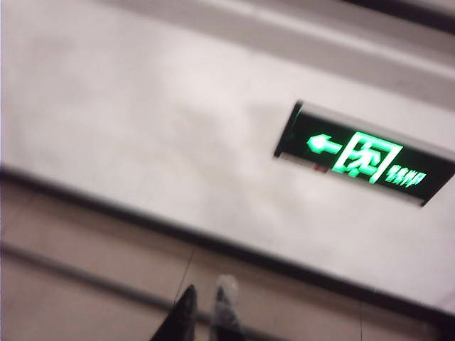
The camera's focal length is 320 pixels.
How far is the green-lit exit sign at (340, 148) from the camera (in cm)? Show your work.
Physical size: about 38.8 cm
Endpoints: (285, 128), (441, 187)
Apparent size = sqrt((441 - 285)^2 + (187 - 128)^2) = 167 px
Depth = focal length * physical size / apparent size = 320 * 38.8 / 167 = 74.3 cm
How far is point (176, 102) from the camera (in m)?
0.77
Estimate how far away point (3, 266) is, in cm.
99.9
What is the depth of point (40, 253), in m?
1.05
